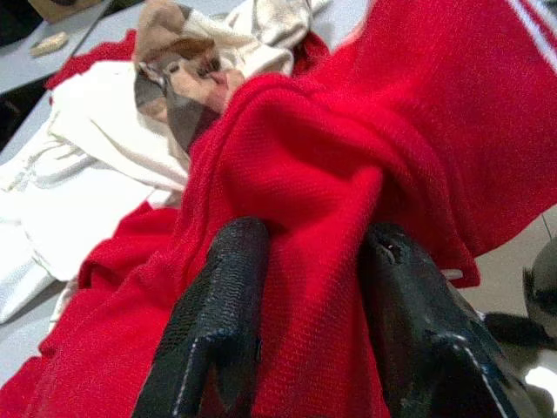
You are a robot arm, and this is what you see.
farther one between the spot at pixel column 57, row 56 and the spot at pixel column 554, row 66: the spot at pixel column 57, row 56
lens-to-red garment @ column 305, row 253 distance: 87 mm
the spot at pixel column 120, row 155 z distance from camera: 358 mm
